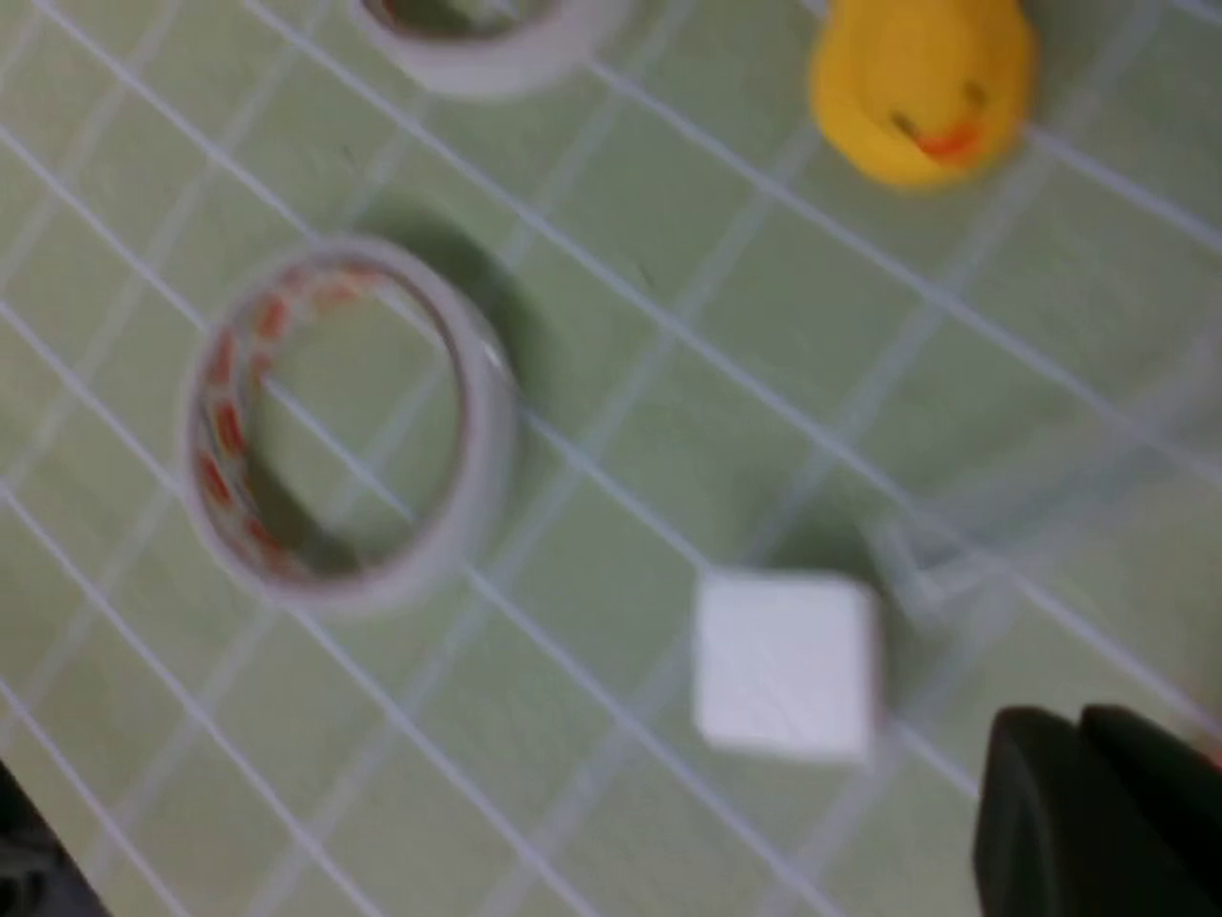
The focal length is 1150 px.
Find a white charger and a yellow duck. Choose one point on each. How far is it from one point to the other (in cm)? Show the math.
White charger: pixel (787, 640), depth ≈ 24.8 cm
Yellow duck: pixel (919, 81), depth ≈ 25.9 cm
Difference in the image plane ≈ 12.7 cm
Depth difference = 25.9 - 24.8 = 1.1 cm
Straight-line distance = sqrt(difference in the image plane^2 + depth difference^2) = sqrt(12.7^2 + 1.1^2) = 12.7 cm
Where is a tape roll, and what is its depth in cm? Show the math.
Pixel: (319, 277)
Edges: (246, 588), (448, 284)
Apparent size = sqrt((448 - 246)^2 + (588 - 284)^2) = 365 px
True size ≈ 10.8 cm
Depth = focal length * true size / apparent size = 1150 * 10.8 / 365 = 34.0 cm
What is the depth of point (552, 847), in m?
0.284
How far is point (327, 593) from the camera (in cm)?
32.4
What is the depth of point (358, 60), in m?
0.341
